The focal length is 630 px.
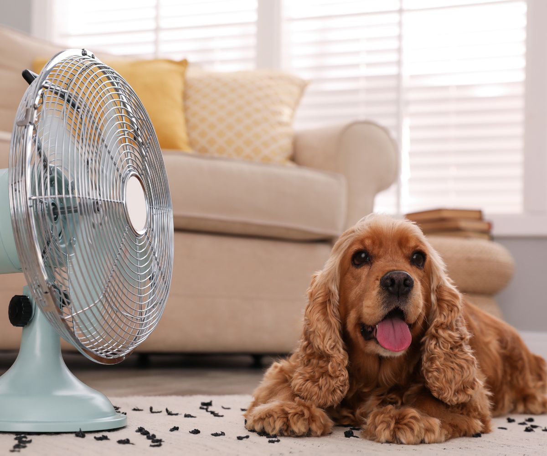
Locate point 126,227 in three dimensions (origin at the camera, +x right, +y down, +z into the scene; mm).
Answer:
(-296, -1, 1260)

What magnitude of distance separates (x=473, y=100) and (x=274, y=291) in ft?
7.57

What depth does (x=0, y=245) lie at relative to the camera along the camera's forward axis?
1.23m

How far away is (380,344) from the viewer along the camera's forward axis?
1364 mm

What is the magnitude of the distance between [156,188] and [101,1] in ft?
12.4

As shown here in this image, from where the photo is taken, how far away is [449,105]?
419 centimetres

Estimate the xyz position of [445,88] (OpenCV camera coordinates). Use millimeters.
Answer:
(1152, -938, 4203)

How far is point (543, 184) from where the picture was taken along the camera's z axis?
3990 mm

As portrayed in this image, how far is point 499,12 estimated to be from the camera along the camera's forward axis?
4.10 metres

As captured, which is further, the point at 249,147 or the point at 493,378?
the point at 249,147

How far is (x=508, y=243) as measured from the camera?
399 cm

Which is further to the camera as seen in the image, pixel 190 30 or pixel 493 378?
pixel 190 30

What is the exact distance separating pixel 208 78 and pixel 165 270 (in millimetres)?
2174

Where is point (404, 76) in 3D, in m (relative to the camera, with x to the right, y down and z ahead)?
(0.89, -1.02, 4.25)

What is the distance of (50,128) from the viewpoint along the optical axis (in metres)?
1.10

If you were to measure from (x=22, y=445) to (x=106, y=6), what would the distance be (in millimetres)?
4212

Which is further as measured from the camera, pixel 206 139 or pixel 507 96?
pixel 507 96

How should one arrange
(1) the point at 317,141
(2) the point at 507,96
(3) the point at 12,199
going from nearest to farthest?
(3) the point at 12,199
(1) the point at 317,141
(2) the point at 507,96

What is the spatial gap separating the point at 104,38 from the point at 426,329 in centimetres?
395

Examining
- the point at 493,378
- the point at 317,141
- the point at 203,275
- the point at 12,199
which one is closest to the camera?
the point at 12,199

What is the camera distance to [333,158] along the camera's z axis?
9.93ft

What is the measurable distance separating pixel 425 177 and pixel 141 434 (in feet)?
10.7

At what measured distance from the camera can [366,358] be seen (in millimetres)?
1458
